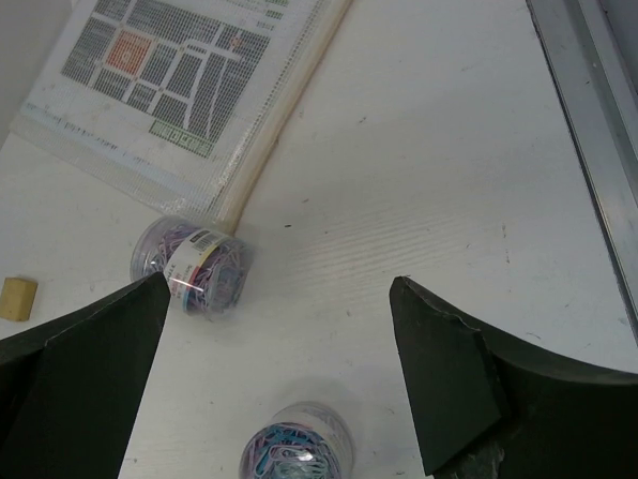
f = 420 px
Pushing the toppled paper-clip jar seen at <194, 264> rightward: does that bring it nearer the image centre?

yes

From the camera's view, is the claim 'the upright paper-clip jar seen at <298, 453> is not left of the toppled paper-clip jar seen at <194, 264>' mistaken?

no

